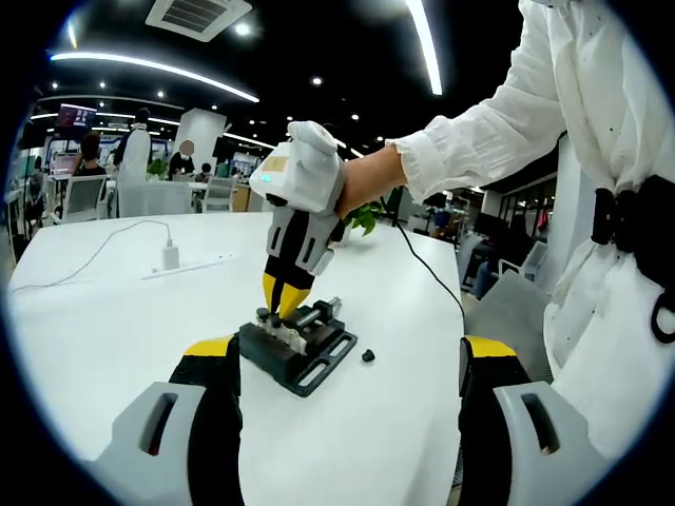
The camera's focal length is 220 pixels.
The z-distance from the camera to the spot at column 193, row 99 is 3.64 m.
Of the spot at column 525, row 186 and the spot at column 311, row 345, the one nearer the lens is the spot at column 311, row 345.
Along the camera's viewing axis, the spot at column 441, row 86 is 1.96 m out.
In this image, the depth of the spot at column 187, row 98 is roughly 3.51 m.
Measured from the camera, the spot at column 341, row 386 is 0.23 m away.
